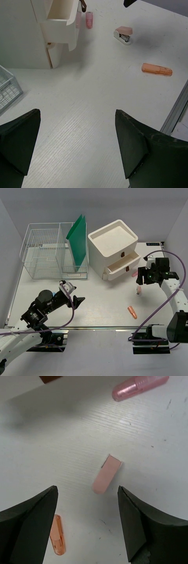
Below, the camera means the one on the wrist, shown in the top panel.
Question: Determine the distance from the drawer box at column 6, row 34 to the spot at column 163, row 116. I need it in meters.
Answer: About 0.427 meters.

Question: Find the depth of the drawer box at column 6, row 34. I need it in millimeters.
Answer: About 343 millimeters.

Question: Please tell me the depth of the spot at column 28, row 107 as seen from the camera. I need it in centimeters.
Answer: About 38.8 centimeters.

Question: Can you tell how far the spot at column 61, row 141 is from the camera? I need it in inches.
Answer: About 13.8 inches.

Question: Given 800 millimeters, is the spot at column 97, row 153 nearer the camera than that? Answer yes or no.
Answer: Yes.

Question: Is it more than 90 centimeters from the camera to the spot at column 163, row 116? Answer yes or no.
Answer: No.

